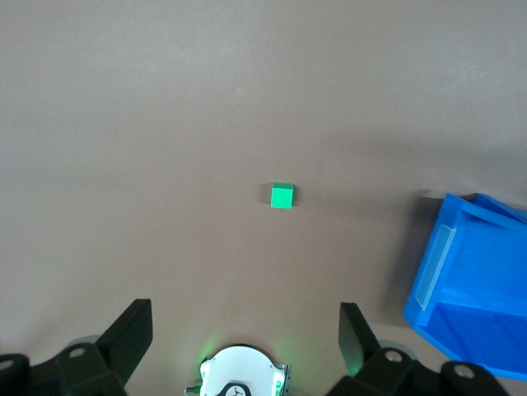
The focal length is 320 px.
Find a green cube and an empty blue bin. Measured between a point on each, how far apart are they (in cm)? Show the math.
Green cube: at (282, 196), depth: about 54.2 cm
Empty blue bin: at (469, 280), depth: about 58.2 cm
Offset in the image plane: about 38.0 cm
Depth offset = 58.2 - 54.2 = 4.0 cm
Distance = sqrt(offset in the image plane^2 + depth offset^2) = sqrt(38.0^2 + 4.0^2) = 38.2 cm
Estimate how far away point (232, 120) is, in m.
0.534
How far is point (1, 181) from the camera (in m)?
0.611
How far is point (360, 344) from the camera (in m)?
0.116
